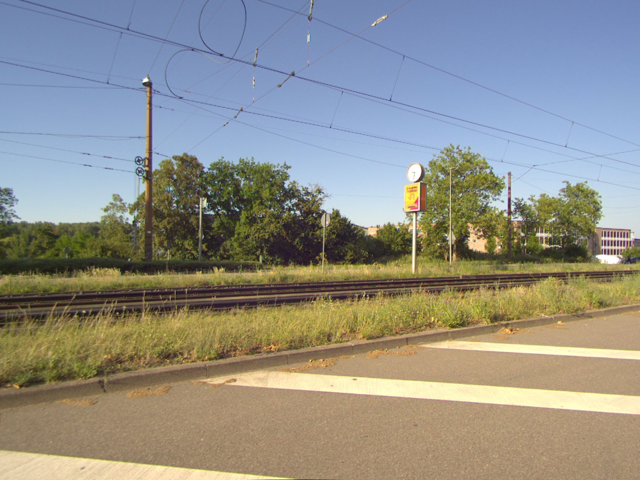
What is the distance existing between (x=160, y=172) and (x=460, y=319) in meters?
37.8

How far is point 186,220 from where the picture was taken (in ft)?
133

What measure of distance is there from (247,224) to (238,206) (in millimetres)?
4218

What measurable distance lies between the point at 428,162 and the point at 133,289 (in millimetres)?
43732

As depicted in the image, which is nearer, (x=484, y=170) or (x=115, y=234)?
(x=484, y=170)

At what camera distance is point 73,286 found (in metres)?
10.9

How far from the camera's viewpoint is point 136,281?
1200 centimetres

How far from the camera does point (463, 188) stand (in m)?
49.4

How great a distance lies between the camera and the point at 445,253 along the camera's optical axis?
51.1 metres

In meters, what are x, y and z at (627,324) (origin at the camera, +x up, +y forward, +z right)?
(-1.56, 7.91, 5.89)

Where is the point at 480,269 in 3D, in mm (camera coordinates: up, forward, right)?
(-1527, 21813, 8631)

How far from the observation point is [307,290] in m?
11.4

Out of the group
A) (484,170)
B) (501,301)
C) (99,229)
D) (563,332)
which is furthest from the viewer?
(99,229)

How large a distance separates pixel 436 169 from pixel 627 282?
39052 mm

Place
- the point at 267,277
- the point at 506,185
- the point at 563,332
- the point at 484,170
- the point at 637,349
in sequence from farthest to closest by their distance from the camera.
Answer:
the point at 506,185
the point at 484,170
the point at 267,277
the point at 563,332
the point at 637,349

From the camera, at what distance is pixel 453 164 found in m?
47.0

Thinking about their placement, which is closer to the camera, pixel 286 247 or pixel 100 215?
pixel 286 247

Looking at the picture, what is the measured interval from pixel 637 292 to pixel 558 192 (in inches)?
2268

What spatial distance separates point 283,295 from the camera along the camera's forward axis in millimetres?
10681

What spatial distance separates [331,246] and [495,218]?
1868 cm

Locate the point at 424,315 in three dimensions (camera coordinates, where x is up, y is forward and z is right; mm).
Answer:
(-1265, 6979, 1810)

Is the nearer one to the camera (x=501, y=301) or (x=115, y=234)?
(x=501, y=301)

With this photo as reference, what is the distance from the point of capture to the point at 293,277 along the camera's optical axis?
1491 centimetres
